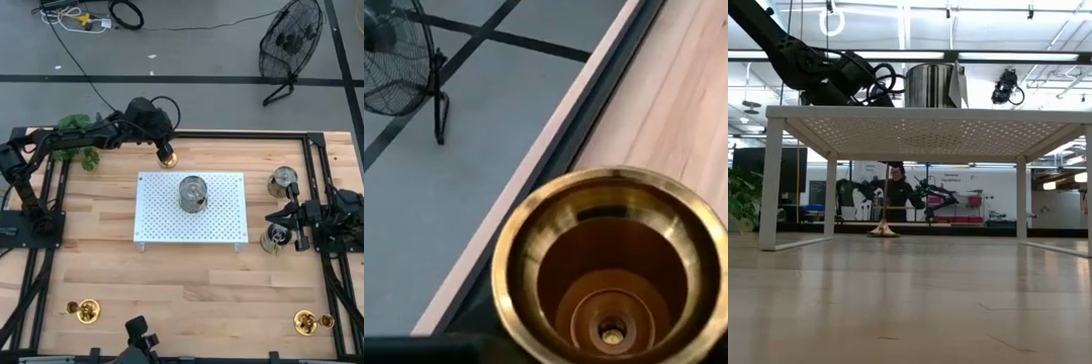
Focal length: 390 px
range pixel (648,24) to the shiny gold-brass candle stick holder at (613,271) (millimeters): 343
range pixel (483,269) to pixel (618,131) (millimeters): 157
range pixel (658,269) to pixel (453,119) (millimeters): 1593
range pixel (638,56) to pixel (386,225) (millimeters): 1185
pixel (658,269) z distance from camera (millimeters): 82
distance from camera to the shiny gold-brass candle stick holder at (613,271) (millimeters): 92
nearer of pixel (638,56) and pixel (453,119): pixel (638,56)
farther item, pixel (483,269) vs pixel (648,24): pixel (648,24)
